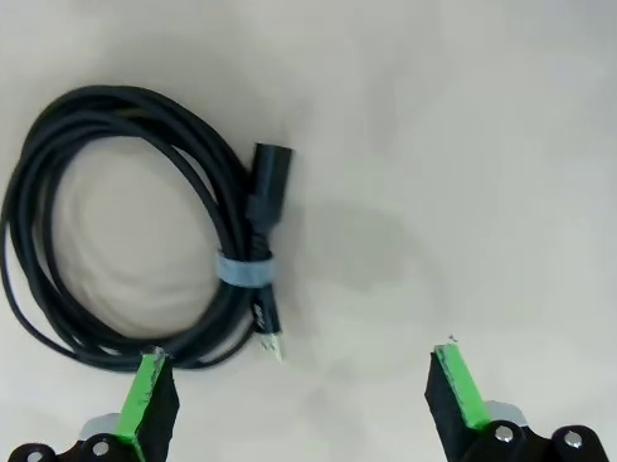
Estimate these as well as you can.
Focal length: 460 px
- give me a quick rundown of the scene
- A coiled black cable, held together with a light-colored band, lies on a plain whitish surface at the left. Two black gripper fingers with green tips reach in from the bottom edge. The right side of the surface is empty.
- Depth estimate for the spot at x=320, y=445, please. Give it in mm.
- Approximately 226 mm.
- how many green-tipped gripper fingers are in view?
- Two fingers
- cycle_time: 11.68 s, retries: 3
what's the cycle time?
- The cycle time is 11.68 s.
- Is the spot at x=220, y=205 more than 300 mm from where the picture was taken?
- no
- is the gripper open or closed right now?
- The gripper is open, with its fingers spread wide apart.
